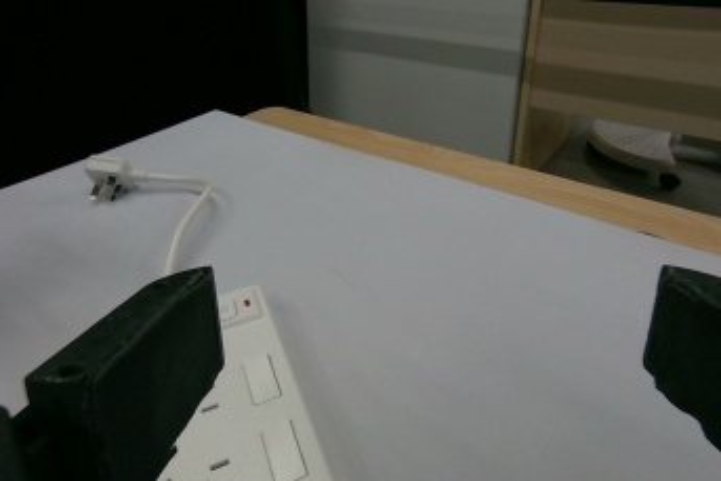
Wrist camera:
- Measure the width of the plug @ column 106, row 169 from the image.
- 39mm.
- The plug @ column 106, row 169 or the power strip @ column 249, row 458: which one is nearer the camera?
- The power strip.
